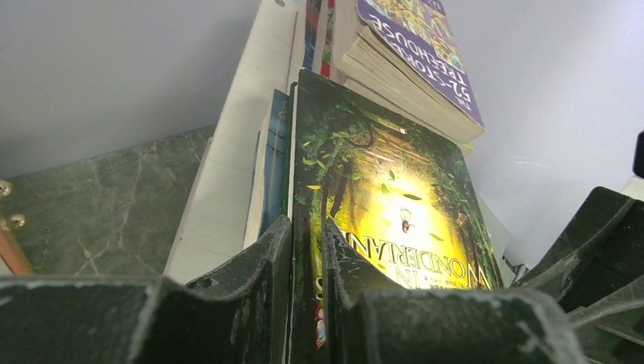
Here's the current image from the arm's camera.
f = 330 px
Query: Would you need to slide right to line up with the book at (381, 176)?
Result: yep
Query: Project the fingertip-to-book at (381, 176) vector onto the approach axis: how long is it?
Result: For the fingertips to be even with the book at (381, 176), the arm must advance 4 cm.
